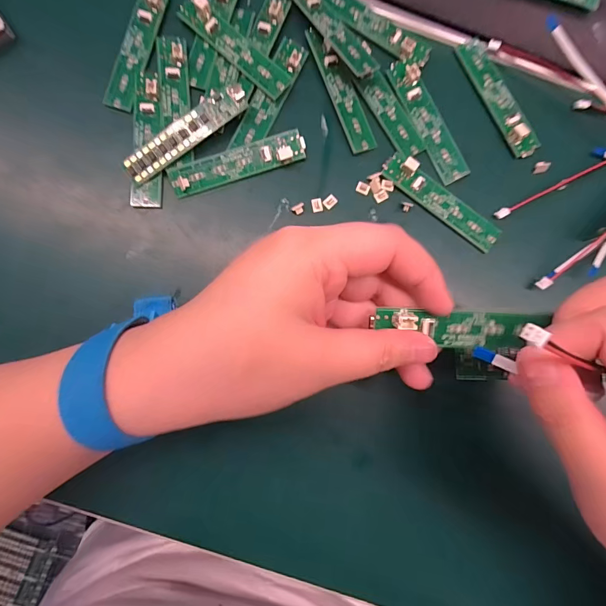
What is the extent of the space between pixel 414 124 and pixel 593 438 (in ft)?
0.640

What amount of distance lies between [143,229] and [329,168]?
0.400 ft

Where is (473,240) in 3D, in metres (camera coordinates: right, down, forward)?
(0.107, -0.039, 0.232)

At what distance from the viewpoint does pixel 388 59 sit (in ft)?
0.776

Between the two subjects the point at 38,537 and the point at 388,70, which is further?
the point at 38,537

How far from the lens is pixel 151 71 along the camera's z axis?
0.747ft

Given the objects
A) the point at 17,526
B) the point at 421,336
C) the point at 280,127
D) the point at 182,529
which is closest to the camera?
the point at 421,336

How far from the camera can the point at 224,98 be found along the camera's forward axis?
0.717ft

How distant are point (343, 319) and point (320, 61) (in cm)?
17.3

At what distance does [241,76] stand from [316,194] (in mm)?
87

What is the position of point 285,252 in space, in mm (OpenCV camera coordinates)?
(-6, -18, 134)

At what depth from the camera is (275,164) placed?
8.94 inches

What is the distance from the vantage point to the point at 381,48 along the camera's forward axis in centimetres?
23.6

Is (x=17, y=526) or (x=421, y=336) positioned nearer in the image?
(x=421, y=336)

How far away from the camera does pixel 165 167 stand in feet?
0.731

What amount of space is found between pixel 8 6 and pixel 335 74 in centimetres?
22.1

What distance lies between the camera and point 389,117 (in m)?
0.234

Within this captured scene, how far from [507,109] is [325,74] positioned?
0.393 feet

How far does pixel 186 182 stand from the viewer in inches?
8.73

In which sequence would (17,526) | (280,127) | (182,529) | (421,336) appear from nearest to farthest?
(421,336), (182,529), (280,127), (17,526)

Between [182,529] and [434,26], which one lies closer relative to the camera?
[182,529]

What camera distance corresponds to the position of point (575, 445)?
0.421 feet

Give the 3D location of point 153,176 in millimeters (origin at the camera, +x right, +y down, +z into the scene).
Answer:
(-90, -76, 223)
